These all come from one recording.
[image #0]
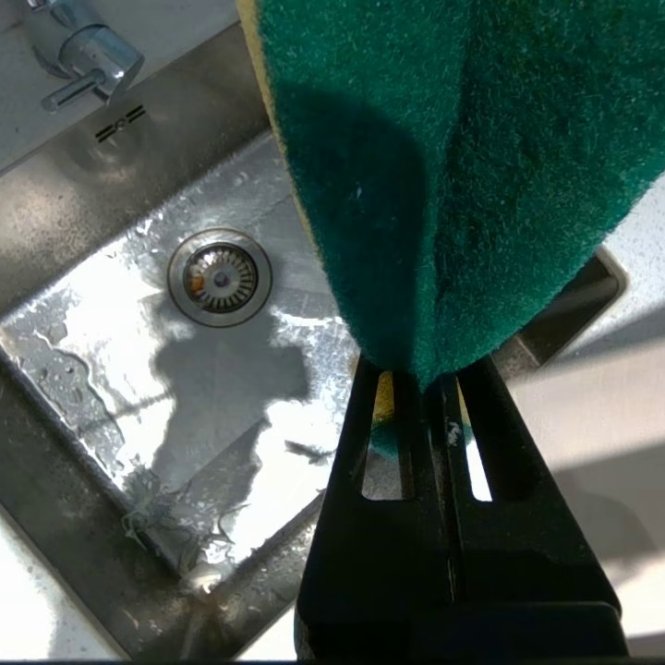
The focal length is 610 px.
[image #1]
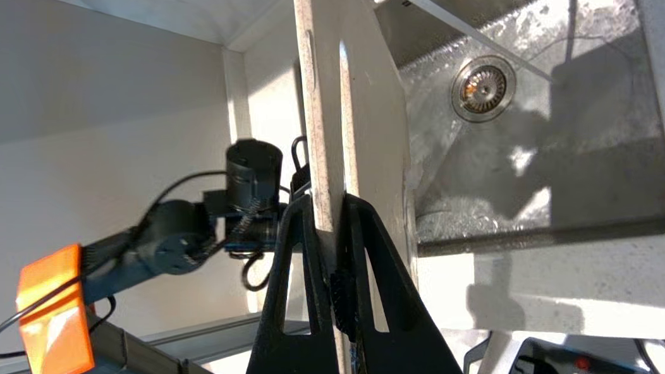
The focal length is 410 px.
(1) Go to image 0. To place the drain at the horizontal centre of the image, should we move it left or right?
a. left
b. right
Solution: b
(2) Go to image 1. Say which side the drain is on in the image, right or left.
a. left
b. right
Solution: b
